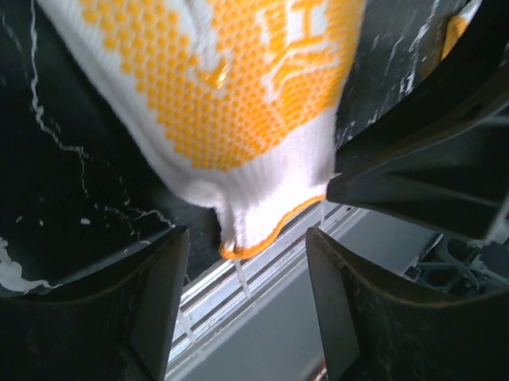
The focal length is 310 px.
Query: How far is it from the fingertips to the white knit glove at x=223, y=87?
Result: 6.8 cm
